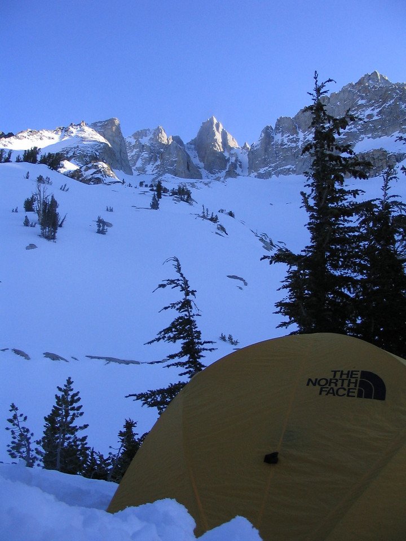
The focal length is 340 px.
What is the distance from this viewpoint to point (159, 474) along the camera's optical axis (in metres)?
2.84

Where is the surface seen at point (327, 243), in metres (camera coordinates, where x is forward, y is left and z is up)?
(6.87, -2.52, 0.54)

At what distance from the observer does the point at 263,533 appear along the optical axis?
220cm

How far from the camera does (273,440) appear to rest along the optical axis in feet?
9.03

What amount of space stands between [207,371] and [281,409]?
3.56 ft

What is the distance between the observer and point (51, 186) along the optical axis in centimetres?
2608

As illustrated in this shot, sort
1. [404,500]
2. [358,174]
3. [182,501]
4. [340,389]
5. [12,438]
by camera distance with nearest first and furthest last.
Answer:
[404,500]
[182,501]
[340,389]
[12,438]
[358,174]

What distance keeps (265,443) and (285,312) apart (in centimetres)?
452

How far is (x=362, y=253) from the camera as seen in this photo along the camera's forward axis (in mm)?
7066

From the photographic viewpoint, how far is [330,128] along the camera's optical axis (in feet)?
23.3

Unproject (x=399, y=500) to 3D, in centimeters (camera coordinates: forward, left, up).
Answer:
(212, -122, -143)

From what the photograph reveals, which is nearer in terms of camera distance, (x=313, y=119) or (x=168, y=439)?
(x=168, y=439)

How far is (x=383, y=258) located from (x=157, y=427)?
5683 millimetres

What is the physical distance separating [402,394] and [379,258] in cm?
465

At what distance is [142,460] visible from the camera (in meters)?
3.15

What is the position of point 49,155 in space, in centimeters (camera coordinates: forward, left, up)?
(3694, 1673, 1249)

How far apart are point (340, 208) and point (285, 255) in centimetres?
149

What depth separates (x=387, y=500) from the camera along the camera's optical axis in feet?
6.96

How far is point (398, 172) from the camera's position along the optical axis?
2238 inches

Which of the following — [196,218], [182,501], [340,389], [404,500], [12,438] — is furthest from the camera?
[196,218]

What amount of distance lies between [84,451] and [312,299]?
4729 mm

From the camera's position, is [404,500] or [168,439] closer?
[404,500]

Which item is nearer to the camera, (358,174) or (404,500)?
(404,500)
